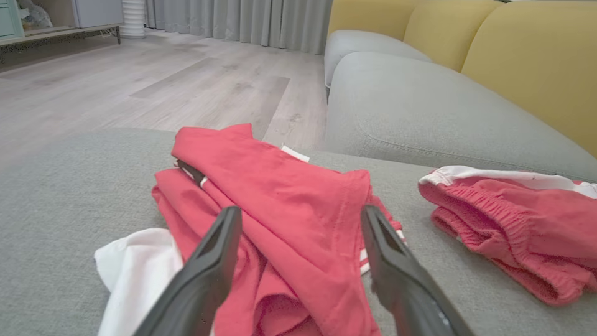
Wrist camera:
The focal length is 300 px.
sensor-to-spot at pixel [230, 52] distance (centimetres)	285
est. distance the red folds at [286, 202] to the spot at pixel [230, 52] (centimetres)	292
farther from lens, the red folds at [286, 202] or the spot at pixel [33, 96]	spot at pixel [33, 96]
